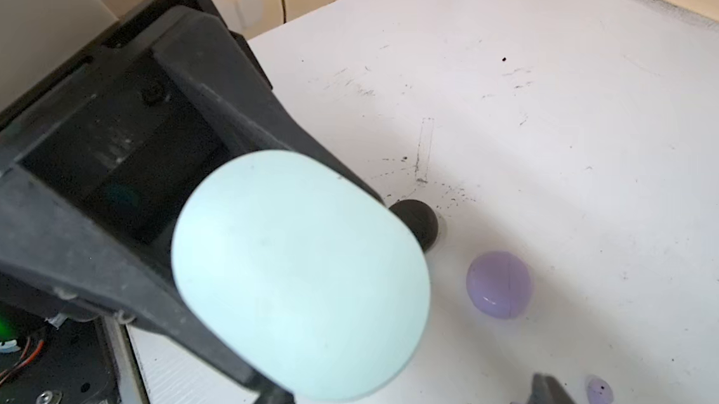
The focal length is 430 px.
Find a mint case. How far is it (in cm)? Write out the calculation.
Location: (302, 276)
Endpoints: (192, 193), (412, 355)
Size in pixels = √((412 − 192)² + (355 − 193)²) = 273 px
Actual size ≈ 6.3 cm
Distance from the camera = focal length × actual size / size in pixels = 430 × 6.3 / 273 = 9.9 cm
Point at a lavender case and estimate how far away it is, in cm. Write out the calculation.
Location: (500, 283)
Endpoints: (466, 285), (533, 285)
Size in pixels = 533 − 466 = 67 px
Actual size ≈ 4.9 cm
Distance from the camera = focal length × actual size / size in pixels = 430 × 4.9 / 67 = 31.4 cm
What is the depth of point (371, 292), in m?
0.095
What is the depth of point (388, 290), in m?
0.096
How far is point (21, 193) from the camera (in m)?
0.102
